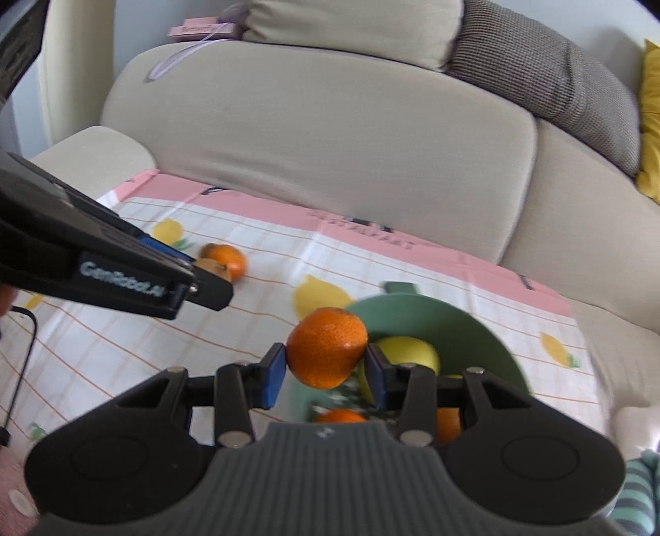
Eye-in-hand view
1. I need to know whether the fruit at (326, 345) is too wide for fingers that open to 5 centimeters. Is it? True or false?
false
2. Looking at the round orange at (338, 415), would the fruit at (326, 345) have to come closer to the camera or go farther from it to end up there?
farther
